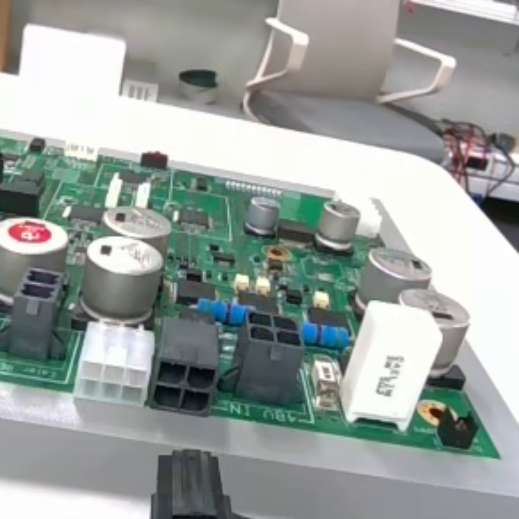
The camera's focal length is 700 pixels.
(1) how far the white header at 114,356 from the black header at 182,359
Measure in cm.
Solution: Roughly 1.4 centimetres.
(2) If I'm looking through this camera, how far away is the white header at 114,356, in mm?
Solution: Roughly 143 millimetres.
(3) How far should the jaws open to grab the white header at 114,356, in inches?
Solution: Roughly 0.6 inches.
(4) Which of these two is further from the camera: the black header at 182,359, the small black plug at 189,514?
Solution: The black header.
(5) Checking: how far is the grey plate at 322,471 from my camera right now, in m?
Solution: Roughly 0.140 metres.
